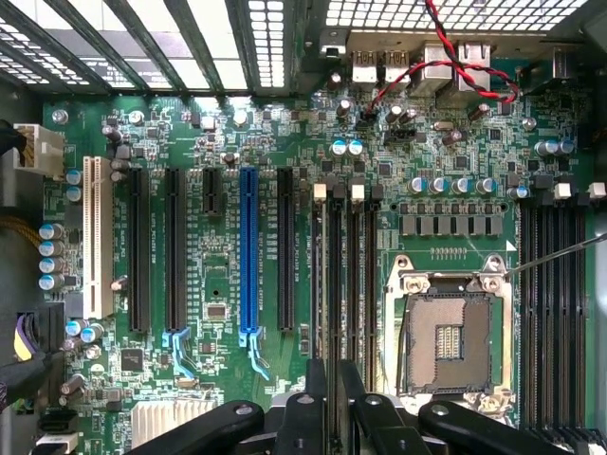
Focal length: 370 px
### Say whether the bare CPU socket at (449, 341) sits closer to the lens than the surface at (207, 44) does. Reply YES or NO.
NO

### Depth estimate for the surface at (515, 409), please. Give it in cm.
22.1cm

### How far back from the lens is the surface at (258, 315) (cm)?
21.4cm

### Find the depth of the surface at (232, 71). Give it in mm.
186mm

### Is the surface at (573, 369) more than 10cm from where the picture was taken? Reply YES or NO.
YES

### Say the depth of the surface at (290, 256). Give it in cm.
21.3cm

